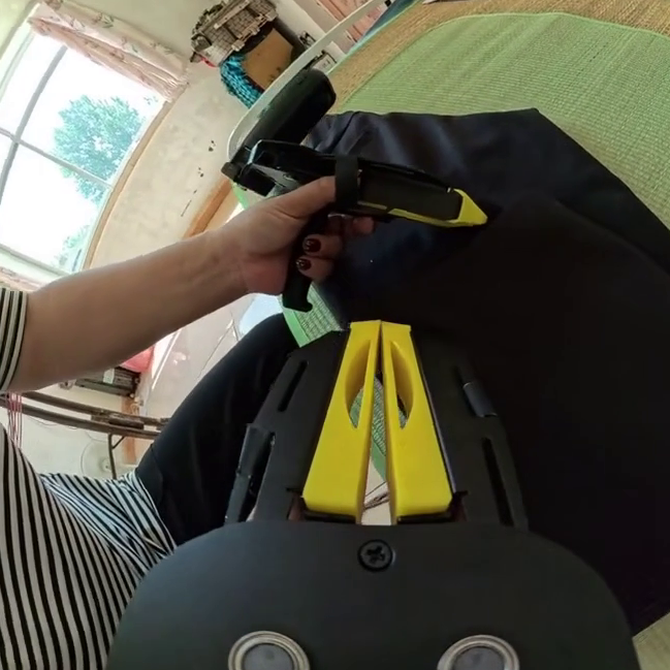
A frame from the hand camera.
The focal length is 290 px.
Relative to the camera, the point at (311, 269) sits at a depth of 21 cm.
Along the camera's viewing axis, the point at (593, 186) is 15 cm out.
The actual distance between the point at (305, 414) and the point at (593, 186) is close to 26 cm.
The segment joining the point at (194, 216) and the point at (311, 269) has a length of 326 cm.
From the lens, the point at (192, 135) is about 220 cm away.
